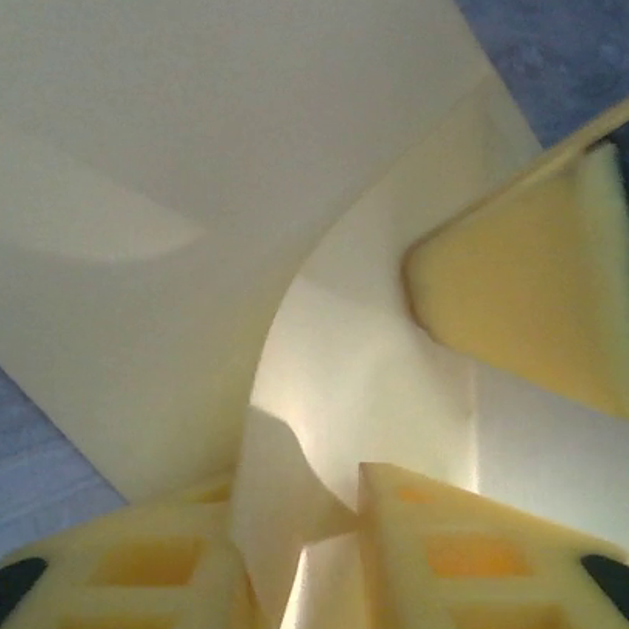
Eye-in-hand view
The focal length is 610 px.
Vertically, in the gripper's view, how far is the paper @ (105,99) from the jaws' center line? Reply in plain English.
I'd say 56 millimeters up.

Lateral offset, tool tip to the paper @ (105,99)? Reply in plain English.
Just about 30 millimeters to the left.

Going 8 millimeters along the direction the fingers point: short of the paper @ (105,99) still?
Yes.

